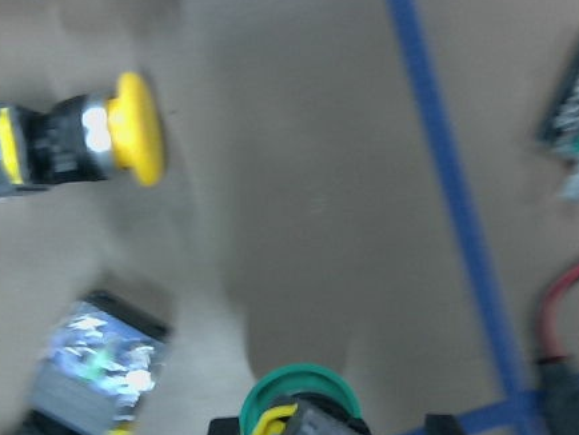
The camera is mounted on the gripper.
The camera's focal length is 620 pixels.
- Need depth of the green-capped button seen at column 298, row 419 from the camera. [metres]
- Approx. 0.140 metres
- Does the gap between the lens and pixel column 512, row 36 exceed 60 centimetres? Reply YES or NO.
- NO
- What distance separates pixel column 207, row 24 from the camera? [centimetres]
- Approx. 23.2 centimetres
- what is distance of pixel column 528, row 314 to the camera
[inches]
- Approx. 9.6 inches
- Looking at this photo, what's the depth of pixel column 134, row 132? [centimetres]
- Approx. 19.9 centimetres
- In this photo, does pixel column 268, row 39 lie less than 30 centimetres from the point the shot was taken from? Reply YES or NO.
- YES
